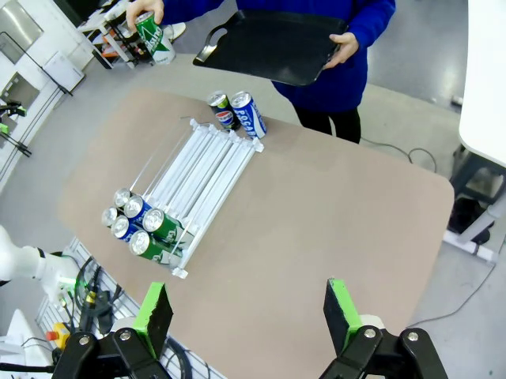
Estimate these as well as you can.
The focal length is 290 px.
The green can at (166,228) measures 5.1 cm across.
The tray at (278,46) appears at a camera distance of 67.2 cm.
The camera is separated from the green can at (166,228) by 56.6 cm.
